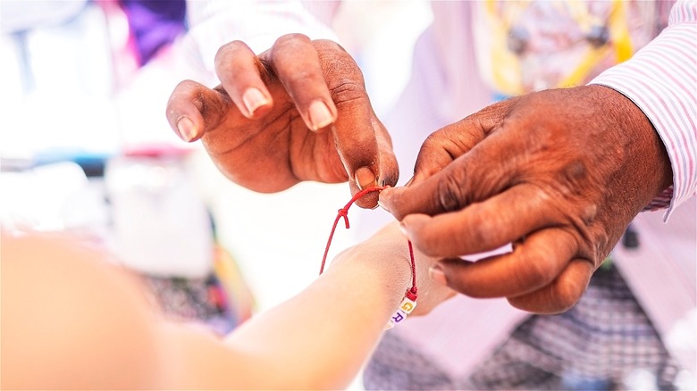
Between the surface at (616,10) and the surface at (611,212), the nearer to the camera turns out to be the surface at (611,212).
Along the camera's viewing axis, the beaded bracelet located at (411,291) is 0.438 metres out.
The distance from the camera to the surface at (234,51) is 0.414 metres.
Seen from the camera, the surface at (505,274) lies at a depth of 0.341 metres.
